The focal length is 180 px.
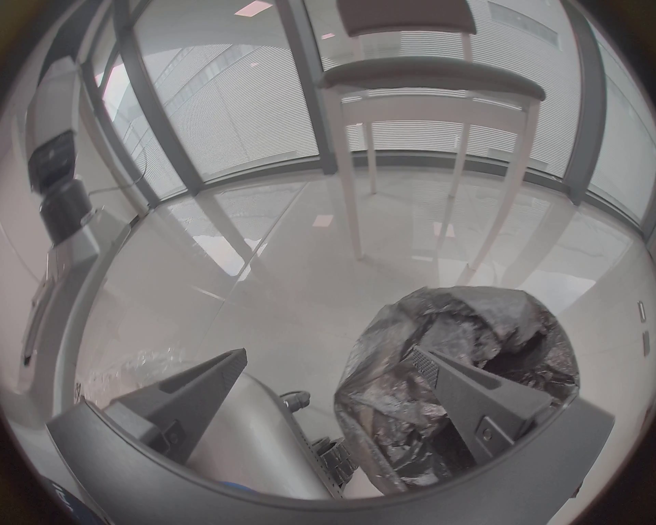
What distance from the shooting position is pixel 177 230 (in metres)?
1.014

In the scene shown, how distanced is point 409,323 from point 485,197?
2.658ft

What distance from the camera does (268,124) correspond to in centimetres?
90.0

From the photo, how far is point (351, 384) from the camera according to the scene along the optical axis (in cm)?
11.0

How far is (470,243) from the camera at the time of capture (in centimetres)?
45.7

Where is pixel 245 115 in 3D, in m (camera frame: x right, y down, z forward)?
(-0.528, -0.945, 0.866)

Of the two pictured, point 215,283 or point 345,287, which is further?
point 215,283

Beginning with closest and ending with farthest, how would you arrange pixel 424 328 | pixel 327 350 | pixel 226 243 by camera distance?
pixel 424 328
pixel 327 350
pixel 226 243

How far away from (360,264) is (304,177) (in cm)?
74.5

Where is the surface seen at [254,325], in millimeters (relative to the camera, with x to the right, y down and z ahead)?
(-204, 174, 454)

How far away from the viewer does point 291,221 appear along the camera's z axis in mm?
724

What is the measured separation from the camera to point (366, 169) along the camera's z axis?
34.76 inches

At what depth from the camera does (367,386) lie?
10.5 centimetres

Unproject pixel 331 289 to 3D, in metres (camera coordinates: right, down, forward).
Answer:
(0.010, 0.072, 0.475)

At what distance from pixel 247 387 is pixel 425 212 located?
692mm

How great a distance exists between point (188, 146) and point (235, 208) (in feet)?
3.182

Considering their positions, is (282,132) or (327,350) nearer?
(327,350)

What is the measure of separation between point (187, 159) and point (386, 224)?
177.5 cm

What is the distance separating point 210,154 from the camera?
115.3 cm

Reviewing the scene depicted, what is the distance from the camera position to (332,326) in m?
0.408

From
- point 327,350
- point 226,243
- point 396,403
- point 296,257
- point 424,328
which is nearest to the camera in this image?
point 396,403

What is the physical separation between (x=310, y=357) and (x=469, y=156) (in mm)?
1157

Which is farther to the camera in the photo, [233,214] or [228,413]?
[233,214]
